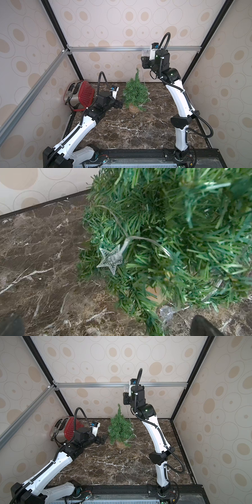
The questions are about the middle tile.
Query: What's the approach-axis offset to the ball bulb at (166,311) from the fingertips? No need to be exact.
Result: Depth-wise, along the approach, the ball bulb at (166,311) lies in front of the fingers by 18 centimetres.
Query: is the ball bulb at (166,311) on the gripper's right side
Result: Yep
